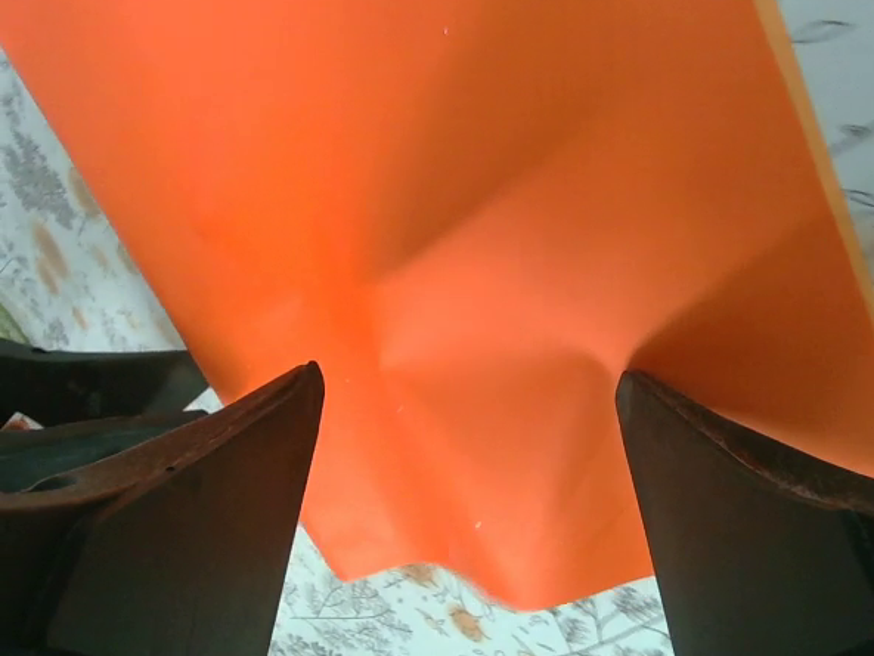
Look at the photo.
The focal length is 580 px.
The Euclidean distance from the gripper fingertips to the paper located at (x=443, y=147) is 6.0 cm.
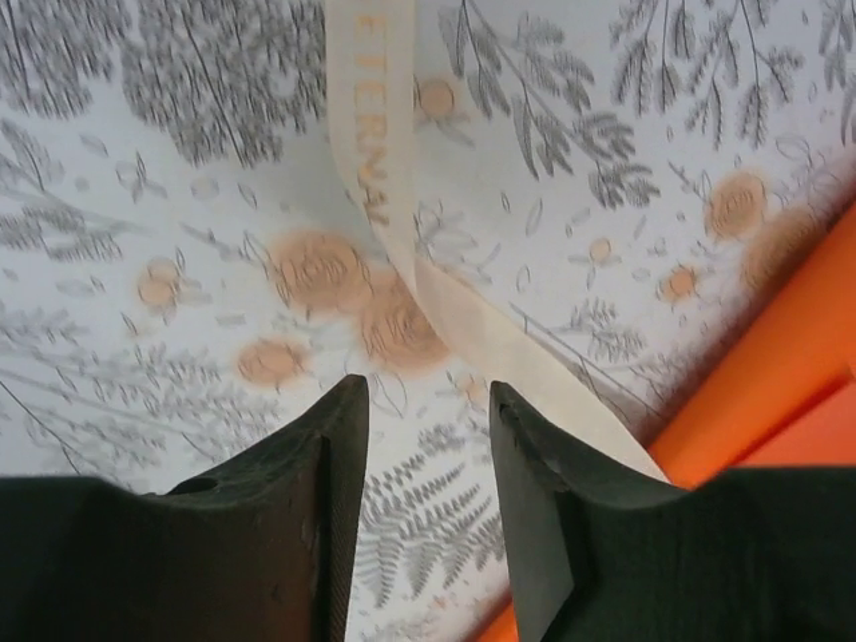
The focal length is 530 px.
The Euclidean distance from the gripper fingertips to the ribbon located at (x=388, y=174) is 7.1 cm.
